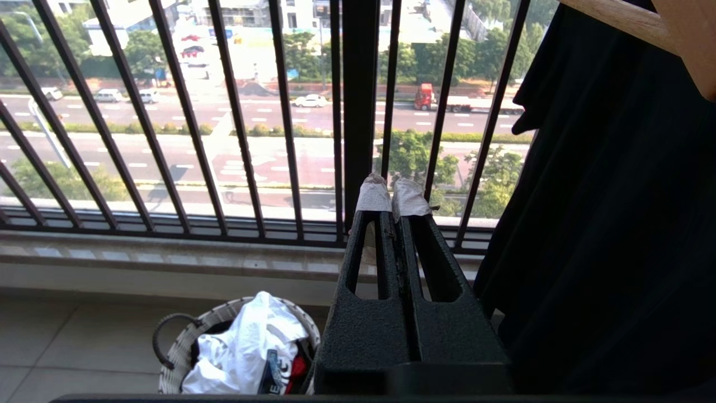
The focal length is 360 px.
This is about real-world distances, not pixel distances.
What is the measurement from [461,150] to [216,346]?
0.778 metres

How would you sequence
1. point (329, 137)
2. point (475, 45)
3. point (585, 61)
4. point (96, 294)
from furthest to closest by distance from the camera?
point (96, 294)
point (329, 137)
point (475, 45)
point (585, 61)

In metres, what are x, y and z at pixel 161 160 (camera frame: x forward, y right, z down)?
(1.026, -0.560, -0.120)

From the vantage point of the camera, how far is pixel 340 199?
1107 mm

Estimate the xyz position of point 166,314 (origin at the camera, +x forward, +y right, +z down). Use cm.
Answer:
(132.4, -70.5, 40.5)

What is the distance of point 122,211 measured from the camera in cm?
122.3

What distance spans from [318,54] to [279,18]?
0.356ft

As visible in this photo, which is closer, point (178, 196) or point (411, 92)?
point (411, 92)

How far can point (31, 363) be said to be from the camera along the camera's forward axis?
120.0cm

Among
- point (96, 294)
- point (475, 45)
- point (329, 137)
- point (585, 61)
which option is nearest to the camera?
point (585, 61)

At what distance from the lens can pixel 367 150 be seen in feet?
3.245

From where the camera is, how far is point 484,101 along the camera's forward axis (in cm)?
87.1

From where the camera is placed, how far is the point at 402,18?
75.8 cm

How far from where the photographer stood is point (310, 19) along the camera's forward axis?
77.7 cm

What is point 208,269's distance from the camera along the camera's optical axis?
117.7cm

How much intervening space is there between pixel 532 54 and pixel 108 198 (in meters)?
1.294

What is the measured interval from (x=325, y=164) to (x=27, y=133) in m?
0.837

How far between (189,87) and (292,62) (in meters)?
0.271

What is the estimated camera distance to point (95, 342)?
1.249m

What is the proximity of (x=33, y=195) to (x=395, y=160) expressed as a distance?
1186 millimetres

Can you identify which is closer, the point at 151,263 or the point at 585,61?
the point at 585,61

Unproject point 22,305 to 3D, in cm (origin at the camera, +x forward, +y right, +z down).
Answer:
(133.9, -125.0, 37.7)
